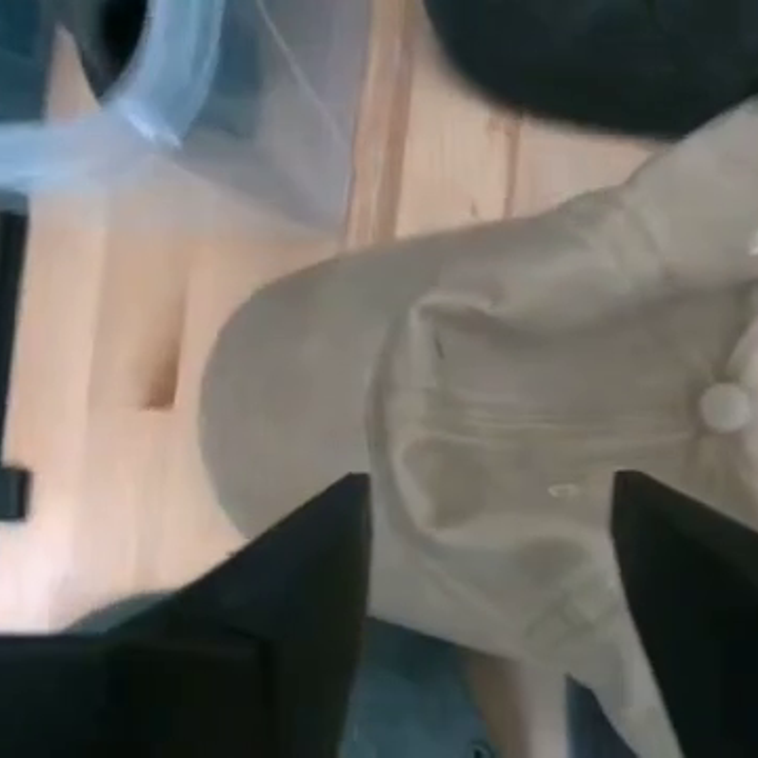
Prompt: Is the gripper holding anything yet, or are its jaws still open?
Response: Nothing clearly held; jaws open

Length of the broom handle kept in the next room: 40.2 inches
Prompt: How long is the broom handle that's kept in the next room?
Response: 40.2 inches

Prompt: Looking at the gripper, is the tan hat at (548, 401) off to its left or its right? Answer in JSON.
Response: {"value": "right"}

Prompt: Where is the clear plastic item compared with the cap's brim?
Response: The clear plastic item is above and to the left of the brim in the photo.

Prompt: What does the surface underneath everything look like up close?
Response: It is pale wood with visible plank lines and a darker brown mark.

